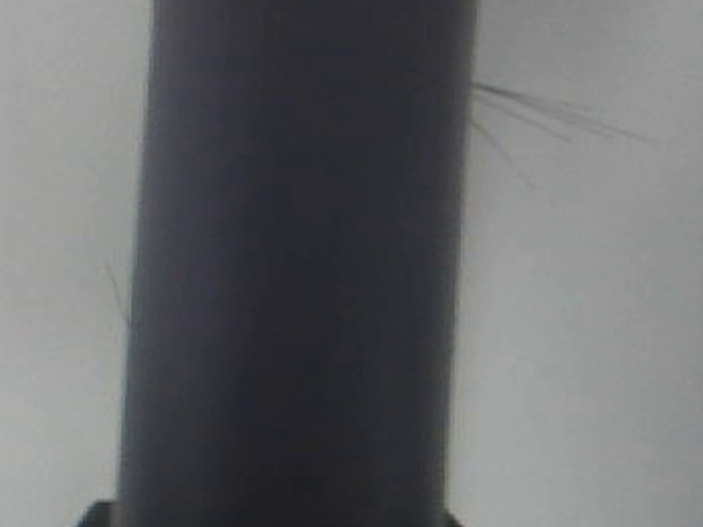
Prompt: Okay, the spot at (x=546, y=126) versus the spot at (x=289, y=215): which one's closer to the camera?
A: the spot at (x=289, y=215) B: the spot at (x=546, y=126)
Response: A

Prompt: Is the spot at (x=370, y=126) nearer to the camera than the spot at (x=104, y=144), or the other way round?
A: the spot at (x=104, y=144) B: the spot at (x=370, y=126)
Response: B

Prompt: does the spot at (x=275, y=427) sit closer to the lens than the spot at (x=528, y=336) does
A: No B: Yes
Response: B

